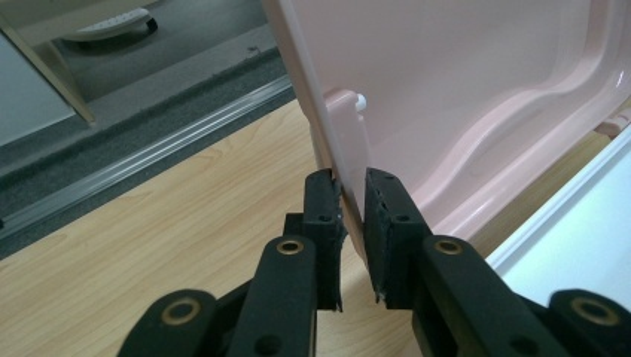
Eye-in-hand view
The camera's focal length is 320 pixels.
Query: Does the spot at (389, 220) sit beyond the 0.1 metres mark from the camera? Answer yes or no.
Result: No
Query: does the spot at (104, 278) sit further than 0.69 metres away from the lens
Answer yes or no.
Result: No
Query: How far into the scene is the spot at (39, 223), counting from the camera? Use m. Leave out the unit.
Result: 1.017
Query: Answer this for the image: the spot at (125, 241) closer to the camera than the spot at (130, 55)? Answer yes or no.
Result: Yes
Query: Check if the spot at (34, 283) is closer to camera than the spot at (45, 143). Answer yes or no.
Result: Yes
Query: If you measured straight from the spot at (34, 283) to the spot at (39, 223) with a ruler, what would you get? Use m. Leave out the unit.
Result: 0.968
